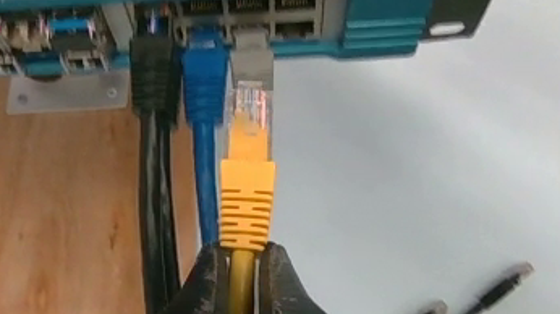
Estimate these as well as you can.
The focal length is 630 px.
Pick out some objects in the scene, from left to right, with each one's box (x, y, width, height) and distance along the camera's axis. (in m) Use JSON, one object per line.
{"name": "metal bracket", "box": [6, 71, 123, 44], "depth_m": 0.511}
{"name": "blue ethernet cable", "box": [183, 29, 45, 215], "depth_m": 0.193}

